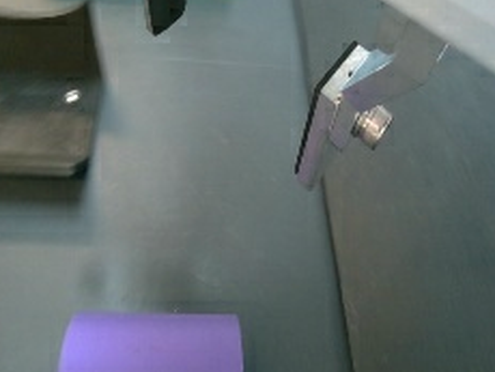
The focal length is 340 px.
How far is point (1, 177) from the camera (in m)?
0.276
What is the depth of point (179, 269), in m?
0.256
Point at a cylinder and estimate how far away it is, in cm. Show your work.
Position in the image: (151, 366)
Opposite edges: (59, 367), (242, 367)
Apparent span = 242 − 59 = 183 px
True span ≈ 9.9 cm
Distance = focal length × true span / apparent span = 340 × 9.9 / 183 = 18.4 cm
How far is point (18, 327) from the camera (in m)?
0.229
